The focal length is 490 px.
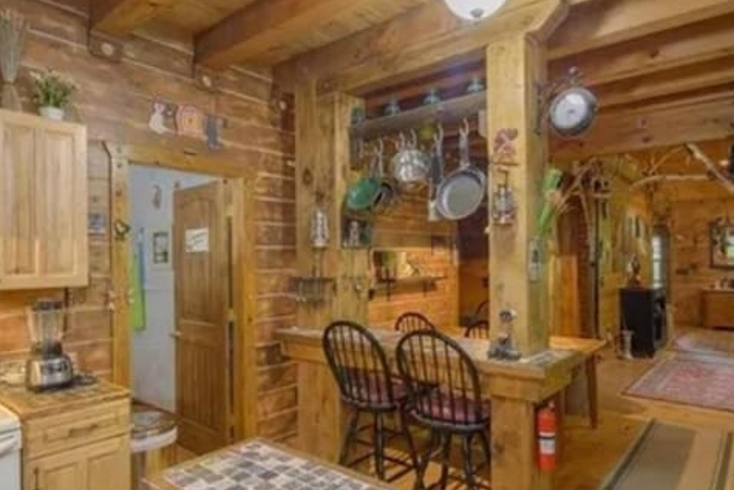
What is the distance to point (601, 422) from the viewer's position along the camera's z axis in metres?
4.16

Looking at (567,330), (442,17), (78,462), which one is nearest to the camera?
(78,462)

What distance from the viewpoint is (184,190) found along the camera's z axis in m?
3.90

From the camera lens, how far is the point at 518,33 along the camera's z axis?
7.85 feet

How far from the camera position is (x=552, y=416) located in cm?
225

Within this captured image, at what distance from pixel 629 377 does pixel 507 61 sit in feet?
15.7

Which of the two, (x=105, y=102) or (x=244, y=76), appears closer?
(x=105, y=102)

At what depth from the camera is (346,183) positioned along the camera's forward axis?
329 cm

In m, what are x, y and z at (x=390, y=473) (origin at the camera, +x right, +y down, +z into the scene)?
(0.16, 1.52, 3.21)

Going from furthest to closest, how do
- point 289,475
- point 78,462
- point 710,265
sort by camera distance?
point 710,265 > point 78,462 > point 289,475

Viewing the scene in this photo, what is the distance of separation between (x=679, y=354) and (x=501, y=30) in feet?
21.0

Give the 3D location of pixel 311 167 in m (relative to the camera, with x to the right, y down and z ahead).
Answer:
(-0.37, -0.52, 3.38)

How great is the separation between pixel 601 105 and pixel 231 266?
330 centimetres

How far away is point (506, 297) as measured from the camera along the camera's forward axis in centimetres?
241

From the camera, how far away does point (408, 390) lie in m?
2.64

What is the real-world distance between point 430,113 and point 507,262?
1.04m

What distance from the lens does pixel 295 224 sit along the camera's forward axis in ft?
11.7

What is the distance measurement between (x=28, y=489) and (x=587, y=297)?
653 centimetres

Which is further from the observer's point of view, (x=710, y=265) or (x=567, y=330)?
(x=710, y=265)

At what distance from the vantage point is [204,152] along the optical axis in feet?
10.4

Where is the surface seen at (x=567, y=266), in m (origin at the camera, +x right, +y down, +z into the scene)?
(2.77, 0.30, 6.69)

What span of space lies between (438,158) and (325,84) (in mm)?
945

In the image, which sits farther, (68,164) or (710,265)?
(710,265)
